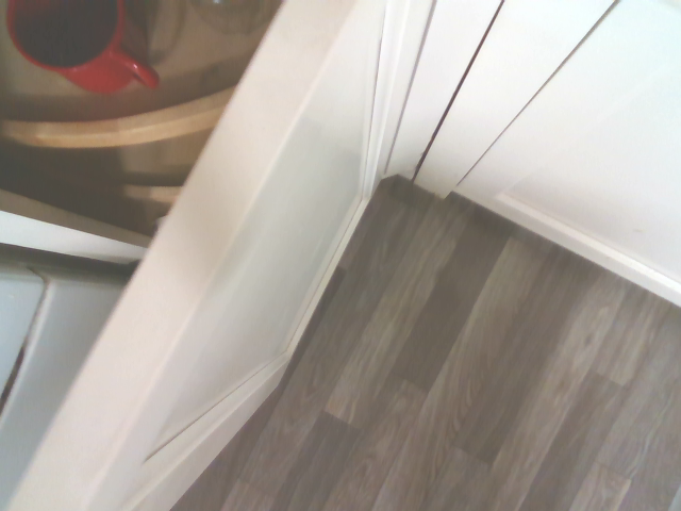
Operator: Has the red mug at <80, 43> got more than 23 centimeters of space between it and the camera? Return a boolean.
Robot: true
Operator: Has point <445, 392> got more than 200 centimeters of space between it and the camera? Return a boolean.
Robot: false
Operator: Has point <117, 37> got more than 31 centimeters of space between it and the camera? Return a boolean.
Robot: true
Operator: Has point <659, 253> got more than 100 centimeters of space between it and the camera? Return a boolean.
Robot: false
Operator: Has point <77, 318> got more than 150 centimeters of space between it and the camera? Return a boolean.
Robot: false
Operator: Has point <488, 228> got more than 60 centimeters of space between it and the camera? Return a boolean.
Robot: true
